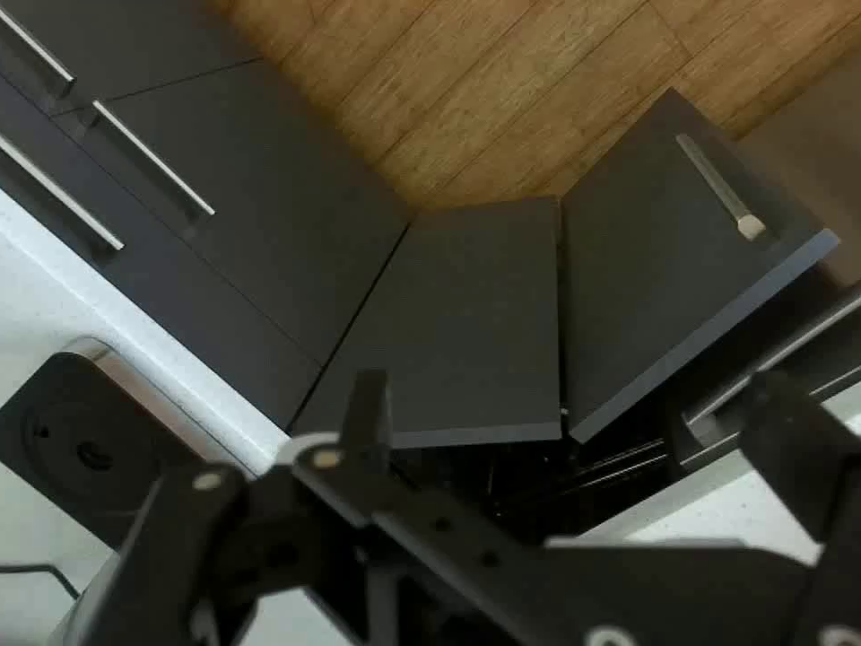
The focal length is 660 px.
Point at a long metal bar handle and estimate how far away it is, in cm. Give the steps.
Pixel: (99, 106)
Opposite edges: (93, 102), (213, 215)
Size in pixels = √((213 - 93)² + (215 - 102)²) = 165 px
Actual size ≈ 18.9 cm
Depth = focal length · actual size / size in pixels = 660 · 18.9 / 165 = 75.6 cm
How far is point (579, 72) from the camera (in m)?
1.283
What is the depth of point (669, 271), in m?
0.678
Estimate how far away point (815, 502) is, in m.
0.131
